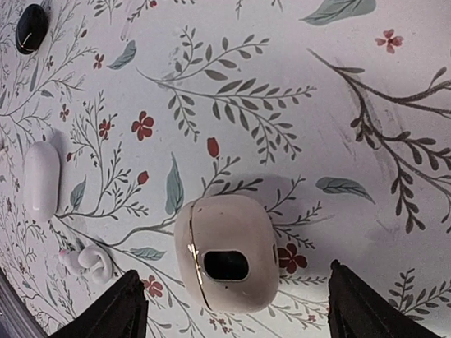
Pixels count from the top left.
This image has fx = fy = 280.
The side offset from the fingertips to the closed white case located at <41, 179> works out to fifteen centimetres to the left.
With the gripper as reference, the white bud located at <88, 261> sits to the left.
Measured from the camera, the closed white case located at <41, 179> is eighteen centimetres away.
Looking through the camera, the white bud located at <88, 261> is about sixteen centimetres away.
